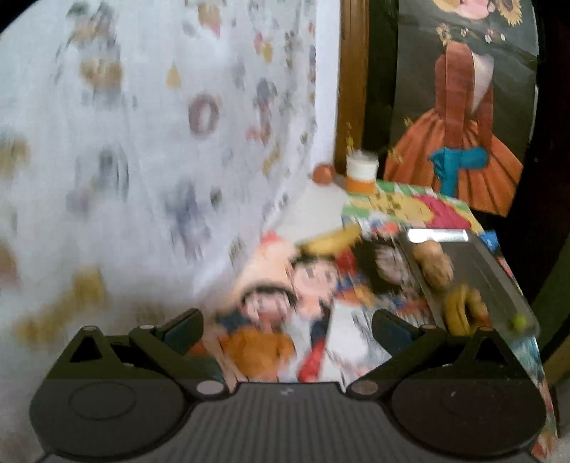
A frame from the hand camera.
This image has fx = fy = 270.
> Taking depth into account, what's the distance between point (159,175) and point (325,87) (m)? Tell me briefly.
Around 0.64 meters, point to point.
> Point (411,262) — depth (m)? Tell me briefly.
Looks like 0.41 meters.
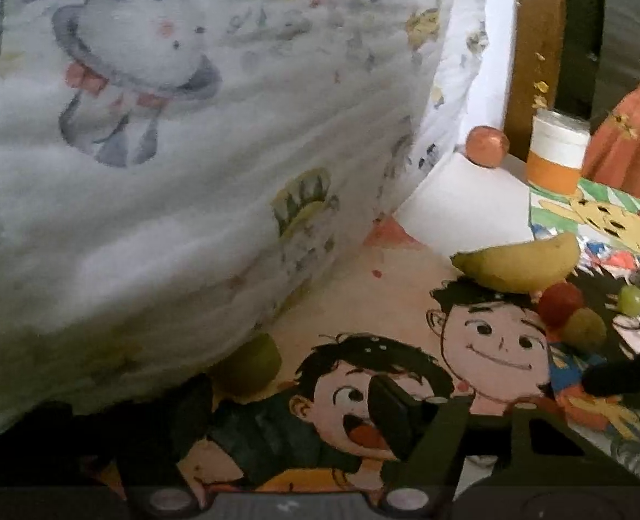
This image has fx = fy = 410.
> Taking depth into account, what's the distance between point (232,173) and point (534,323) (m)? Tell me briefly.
Around 0.22 meters, point to point.
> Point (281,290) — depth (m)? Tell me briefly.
Looks like 0.13 meters.
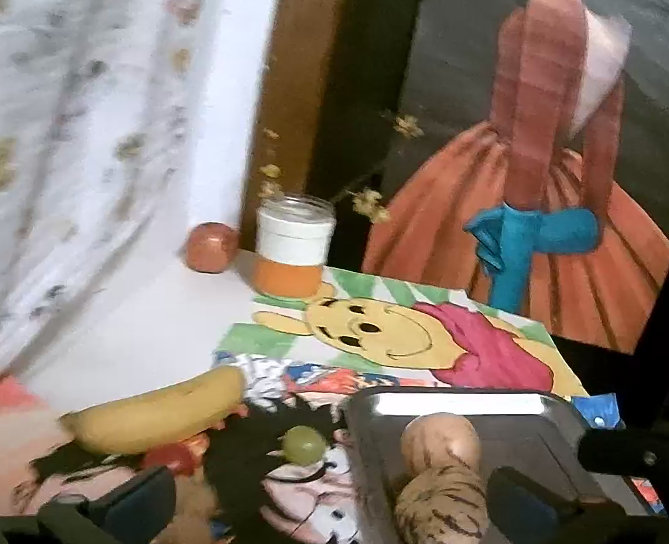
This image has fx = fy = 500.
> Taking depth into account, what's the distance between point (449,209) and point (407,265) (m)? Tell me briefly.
Around 0.12 meters, point to point.
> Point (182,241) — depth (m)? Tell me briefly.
Looks like 0.61 meters.
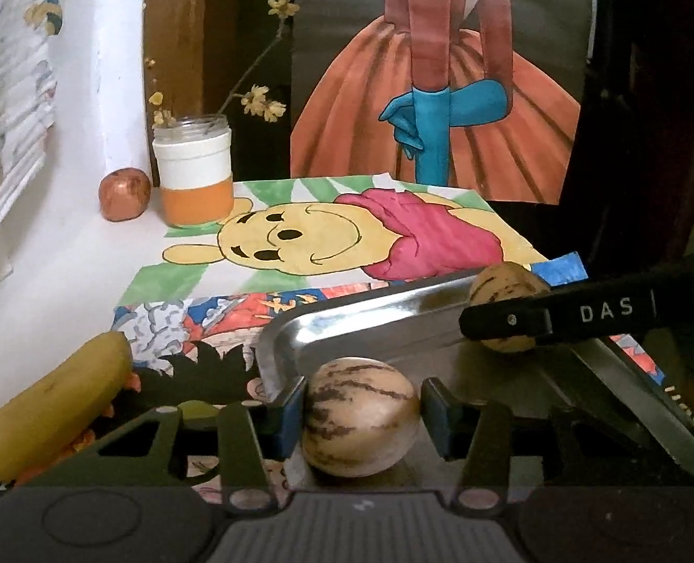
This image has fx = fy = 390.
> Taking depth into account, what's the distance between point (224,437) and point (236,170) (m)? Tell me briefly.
Around 0.66 meters, point to point.
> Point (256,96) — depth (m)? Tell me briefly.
Looks like 0.31 meters.
